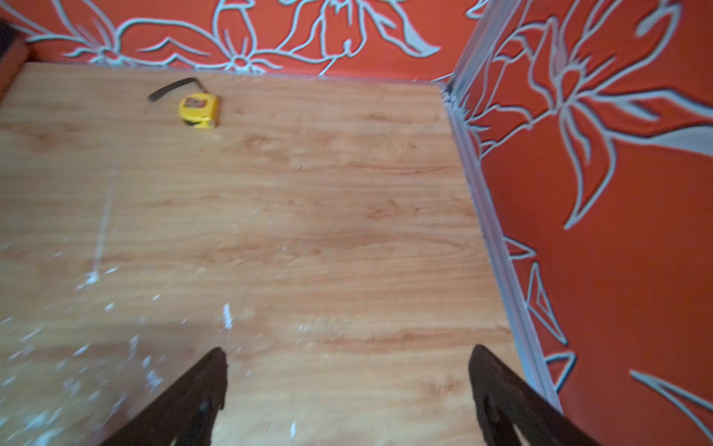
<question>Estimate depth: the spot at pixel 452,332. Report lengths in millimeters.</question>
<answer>332 millimeters</answer>
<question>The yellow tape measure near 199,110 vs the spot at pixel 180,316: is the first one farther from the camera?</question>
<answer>Yes</answer>
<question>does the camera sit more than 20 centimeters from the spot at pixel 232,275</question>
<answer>Yes</answer>
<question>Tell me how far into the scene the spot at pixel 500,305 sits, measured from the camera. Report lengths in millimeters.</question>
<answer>355 millimeters</answer>
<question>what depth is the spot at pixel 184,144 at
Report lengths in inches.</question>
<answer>15.9 inches</answer>
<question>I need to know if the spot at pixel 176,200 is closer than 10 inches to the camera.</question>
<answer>No</answer>
